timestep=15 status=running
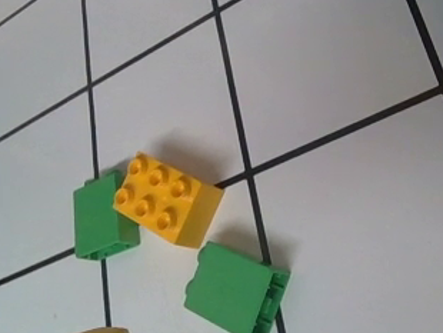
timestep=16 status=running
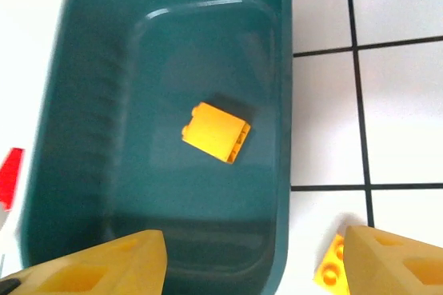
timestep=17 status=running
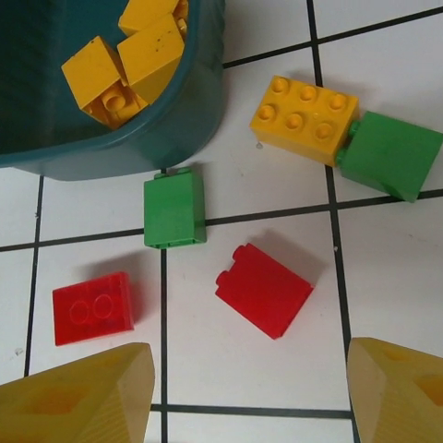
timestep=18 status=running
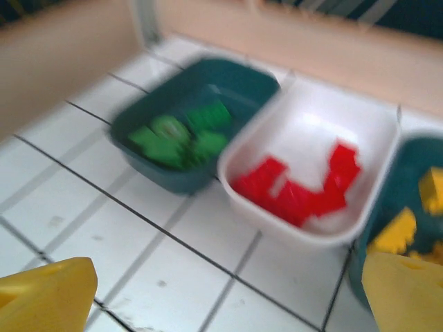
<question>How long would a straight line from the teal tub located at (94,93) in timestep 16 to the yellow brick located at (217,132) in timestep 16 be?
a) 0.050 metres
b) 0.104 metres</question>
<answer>b)</answer>
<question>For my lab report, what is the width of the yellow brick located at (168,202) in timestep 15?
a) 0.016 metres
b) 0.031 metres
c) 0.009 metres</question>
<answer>b)</answer>
